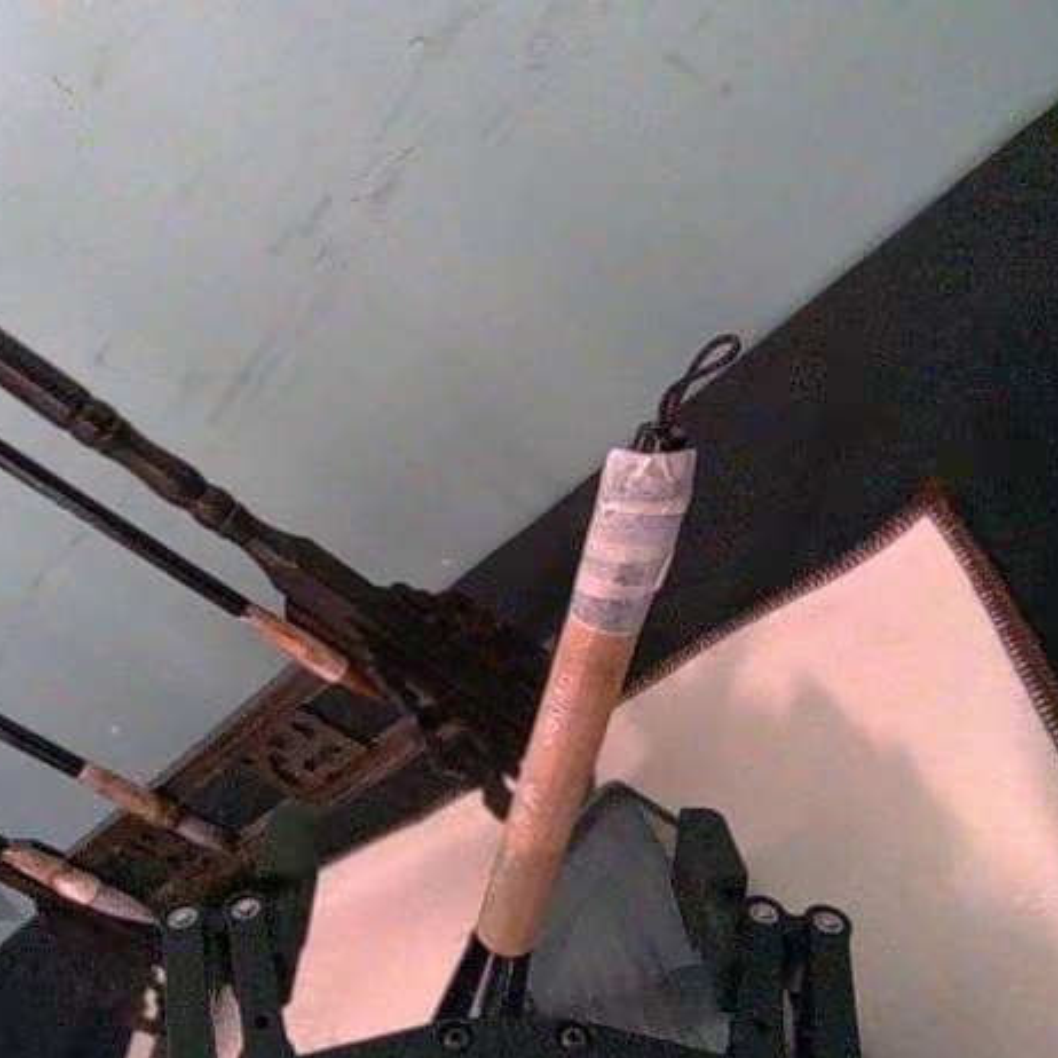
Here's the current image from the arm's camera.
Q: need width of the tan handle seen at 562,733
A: ~13 millimeters.
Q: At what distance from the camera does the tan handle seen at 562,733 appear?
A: ~167 millimeters.
